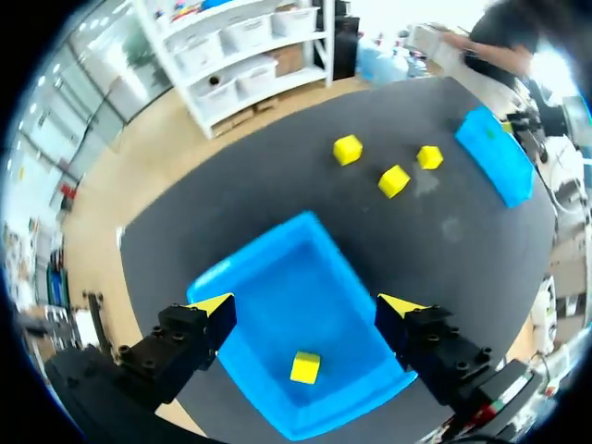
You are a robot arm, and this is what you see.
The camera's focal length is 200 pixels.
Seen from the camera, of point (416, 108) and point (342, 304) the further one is point (416, 108).
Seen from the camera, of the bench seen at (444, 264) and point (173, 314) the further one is the bench seen at (444, 264).
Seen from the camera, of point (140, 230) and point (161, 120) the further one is point (161, 120).
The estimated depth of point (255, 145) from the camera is 324 mm.
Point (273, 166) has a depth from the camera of 306 mm.
